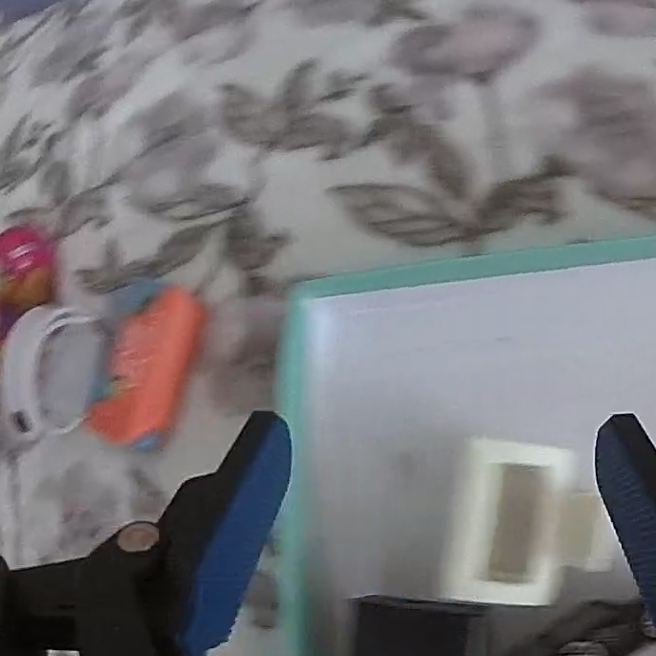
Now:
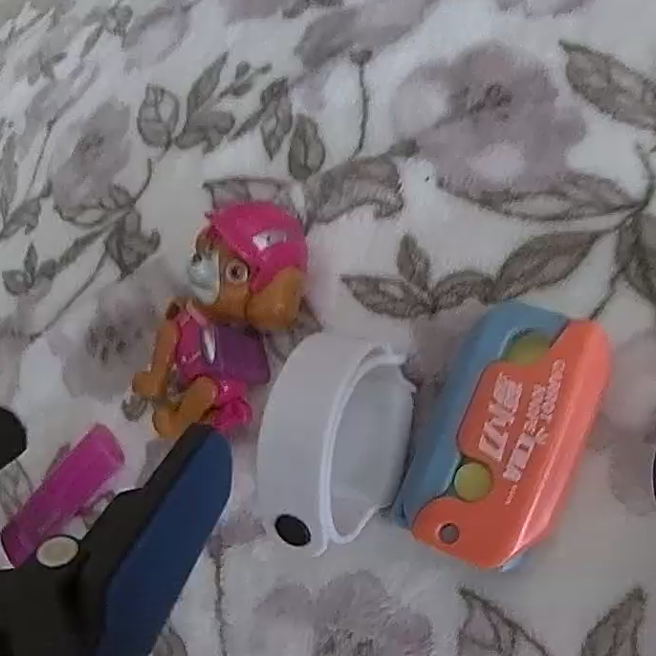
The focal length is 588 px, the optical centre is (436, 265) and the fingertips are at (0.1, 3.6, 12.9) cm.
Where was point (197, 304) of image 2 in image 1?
out of view
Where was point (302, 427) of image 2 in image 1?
[17, 362]
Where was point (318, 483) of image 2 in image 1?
[24, 389]
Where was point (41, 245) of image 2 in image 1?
out of view
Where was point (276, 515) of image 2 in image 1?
[11, 413]
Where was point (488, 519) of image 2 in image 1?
[120, 412]
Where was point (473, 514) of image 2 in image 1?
[113, 410]
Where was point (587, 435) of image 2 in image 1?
[181, 360]
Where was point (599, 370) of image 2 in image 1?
[187, 317]
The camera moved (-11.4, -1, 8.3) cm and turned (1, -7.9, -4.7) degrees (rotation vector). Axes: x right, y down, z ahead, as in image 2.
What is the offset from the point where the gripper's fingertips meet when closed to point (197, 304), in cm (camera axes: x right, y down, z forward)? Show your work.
In image 1: out of view, so can't triangulate
Depth ≈ 18.2 cm
Right of the camera ≈ -7.9 cm
Down from the camera ≈ 1.3 cm
From the fingertips = (right, down, depth) - fingertips = (-7.9, 1.3, 18.2) - (0.1, 3.6, 12.9) = (-8.0, -2.3, 5.3) cm
Between the fingers? no
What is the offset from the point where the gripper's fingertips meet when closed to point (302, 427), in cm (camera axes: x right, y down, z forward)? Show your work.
In image 1: (17, 362)
Lens distortion: too large to triangulate
Depth ≈ 13.2 cm
Right of the camera ≈ -3.1 cm
Down from the camera ≈ 3.8 cm
From the fingertips = (right, down, depth) - fingertips = (-3.1, 3.8, 13.2) - (0.1, 3.6, 12.9) = (-3.2, 0.2, 0.3) cm
Between the fingers? maybe
